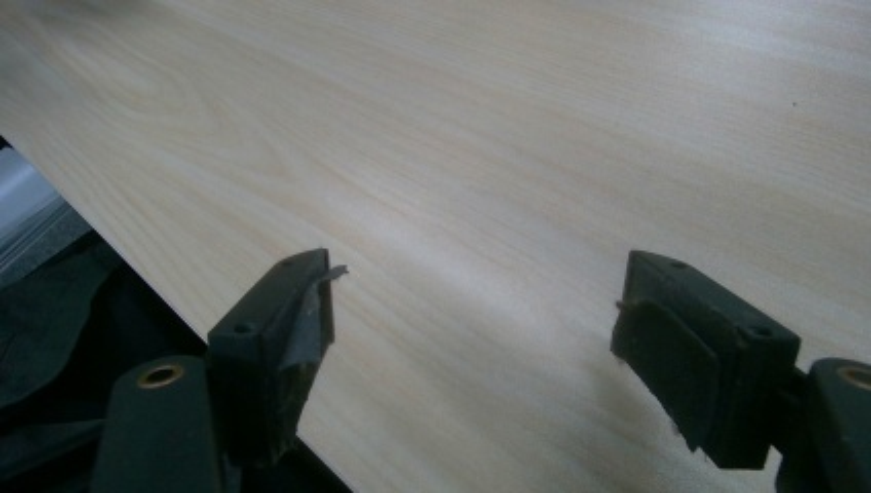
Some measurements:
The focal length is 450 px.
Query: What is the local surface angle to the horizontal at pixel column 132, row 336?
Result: 2 deg
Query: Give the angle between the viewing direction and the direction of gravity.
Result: 30 deg
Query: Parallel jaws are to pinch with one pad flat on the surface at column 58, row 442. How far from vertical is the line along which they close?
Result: 32 deg
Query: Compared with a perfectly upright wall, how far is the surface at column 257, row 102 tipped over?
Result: 90 deg
